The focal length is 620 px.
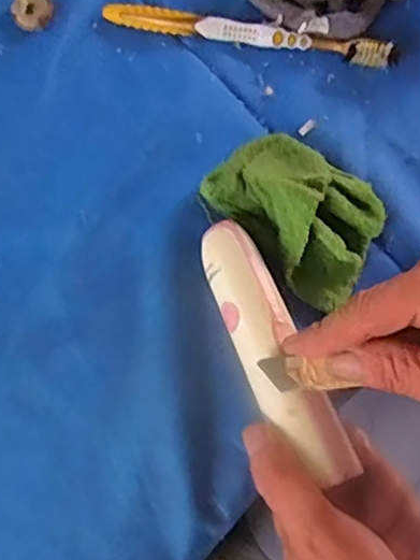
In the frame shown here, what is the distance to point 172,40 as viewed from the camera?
40.3 centimetres

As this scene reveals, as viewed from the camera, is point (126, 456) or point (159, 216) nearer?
point (126, 456)

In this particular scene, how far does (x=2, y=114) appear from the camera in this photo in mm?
376

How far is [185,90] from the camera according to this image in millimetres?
386

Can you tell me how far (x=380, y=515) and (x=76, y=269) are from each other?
20.1 centimetres

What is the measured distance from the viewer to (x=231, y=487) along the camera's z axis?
1.000ft

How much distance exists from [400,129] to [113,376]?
8.83 inches

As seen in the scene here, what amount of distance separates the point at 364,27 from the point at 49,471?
1.051ft

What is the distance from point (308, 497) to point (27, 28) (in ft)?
1.081

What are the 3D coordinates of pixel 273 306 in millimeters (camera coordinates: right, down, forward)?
(32, 14, 309)

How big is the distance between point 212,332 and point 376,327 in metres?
0.093

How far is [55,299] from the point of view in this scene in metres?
0.339

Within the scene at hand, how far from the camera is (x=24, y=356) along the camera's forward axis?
0.328 meters

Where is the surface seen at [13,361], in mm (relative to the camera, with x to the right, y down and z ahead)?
(-104, 43, 326)

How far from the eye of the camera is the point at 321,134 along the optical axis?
1.230 ft

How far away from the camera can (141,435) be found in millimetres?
308

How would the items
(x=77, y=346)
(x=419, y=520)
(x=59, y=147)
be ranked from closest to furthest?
(x=419, y=520), (x=77, y=346), (x=59, y=147)

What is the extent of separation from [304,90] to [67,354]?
21.4 centimetres

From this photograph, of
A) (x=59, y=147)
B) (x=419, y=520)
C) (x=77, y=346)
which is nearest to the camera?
(x=419, y=520)

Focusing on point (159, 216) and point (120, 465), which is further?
point (159, 216)

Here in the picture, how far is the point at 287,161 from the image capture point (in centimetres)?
34.5

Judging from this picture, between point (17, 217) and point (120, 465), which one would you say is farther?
point (17, 217)

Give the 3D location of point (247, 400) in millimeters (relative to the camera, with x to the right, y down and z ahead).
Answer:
(19, 61, 311)
